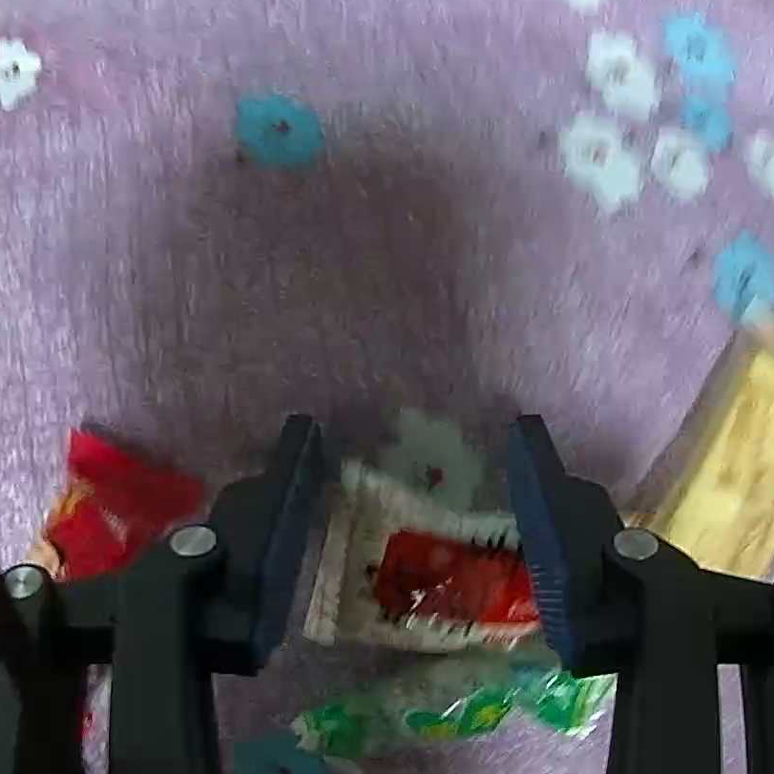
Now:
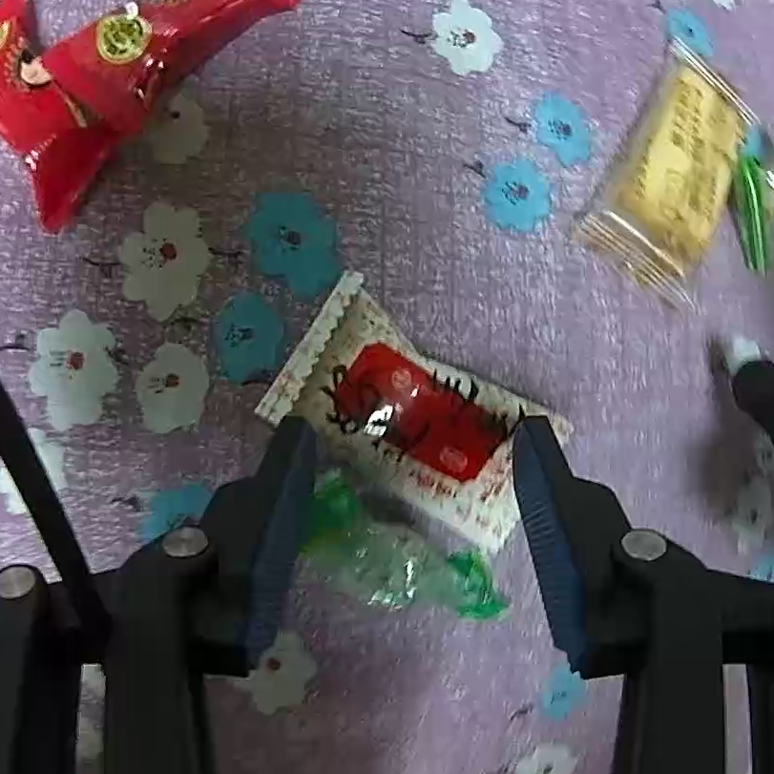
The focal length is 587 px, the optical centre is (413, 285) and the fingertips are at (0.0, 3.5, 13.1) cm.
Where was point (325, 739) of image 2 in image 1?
out of view
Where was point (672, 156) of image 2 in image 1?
[713, 508]
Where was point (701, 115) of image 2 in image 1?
[770, 429]
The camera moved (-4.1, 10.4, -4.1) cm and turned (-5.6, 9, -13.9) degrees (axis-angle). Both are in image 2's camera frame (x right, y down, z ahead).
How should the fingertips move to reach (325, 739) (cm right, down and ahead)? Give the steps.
Match in image 1: out of view, so can't triangulate
Depth: about 12.5 cm
Right of the camera: about -2.4 cm
Down from the camera: about 12.6 cm
Offset = (right, down, depth) - fingertips = (-2.4, 12.6, 12.5) - (0.0, 3.5, 13.1) = (-2.4, 9.1, -0.6) cm
Would the fingertips close on that exact spot? no
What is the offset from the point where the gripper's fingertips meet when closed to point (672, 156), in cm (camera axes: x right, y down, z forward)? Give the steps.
Match in image 1: (713, 508)
Lens distortion: too large to triangulate
Depth: about 17.2 cm
Right of the camera: about 8.3 cm
Down from the camera: about -4.1 cm
Offset = (right, down, depth) - fingertips = (8.3, -4.1, 17.2) - (0.0, 3.5, 13.1) = (8.3, -7.6, 4.1) cm
Would the fingertips close on that exact spot? no
